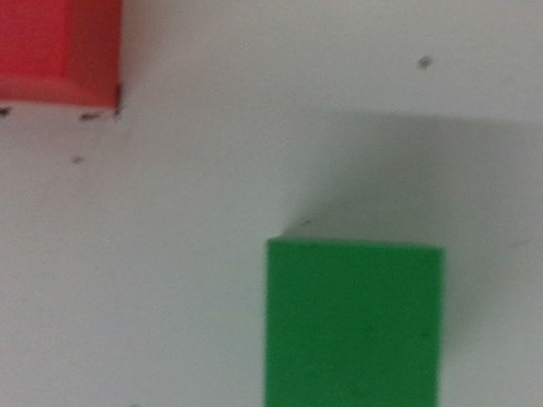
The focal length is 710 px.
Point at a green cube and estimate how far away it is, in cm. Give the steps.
Pixel: (355, 328)
Edge pixels: (266, 325), (441, 332)
Span in pixels = sqrt((441 - 266)**2 + (332 - 325)**2) = 175 px
Real span ~ 4.7 cm
Distance from the camera = focal length * real span / span in pixels = 710 * 4.7 / 175 = 19.1 cm
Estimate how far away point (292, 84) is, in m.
0.245
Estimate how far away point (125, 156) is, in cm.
24.5
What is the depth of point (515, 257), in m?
0.250
